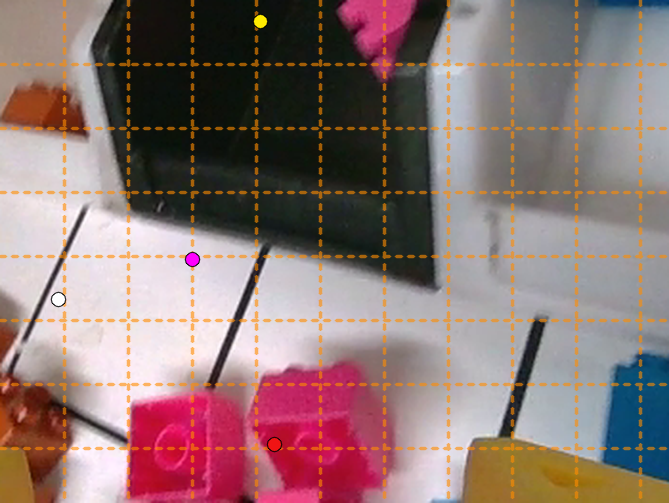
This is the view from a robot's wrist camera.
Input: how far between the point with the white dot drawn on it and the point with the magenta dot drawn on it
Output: 6.9 cm
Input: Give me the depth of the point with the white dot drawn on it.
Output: 31.4 cm
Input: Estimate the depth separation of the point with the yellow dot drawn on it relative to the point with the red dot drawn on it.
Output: 7.8 cm
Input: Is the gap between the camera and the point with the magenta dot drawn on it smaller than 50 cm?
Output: yes
